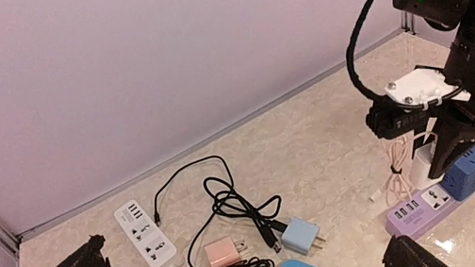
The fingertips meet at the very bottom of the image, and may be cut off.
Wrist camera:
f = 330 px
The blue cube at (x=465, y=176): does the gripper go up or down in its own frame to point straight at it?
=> down
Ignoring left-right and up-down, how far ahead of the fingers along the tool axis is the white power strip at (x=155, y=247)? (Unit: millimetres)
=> 250
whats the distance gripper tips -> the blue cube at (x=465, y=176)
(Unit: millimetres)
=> 393
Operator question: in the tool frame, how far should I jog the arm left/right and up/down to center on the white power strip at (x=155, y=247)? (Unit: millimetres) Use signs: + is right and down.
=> (-129, 319)
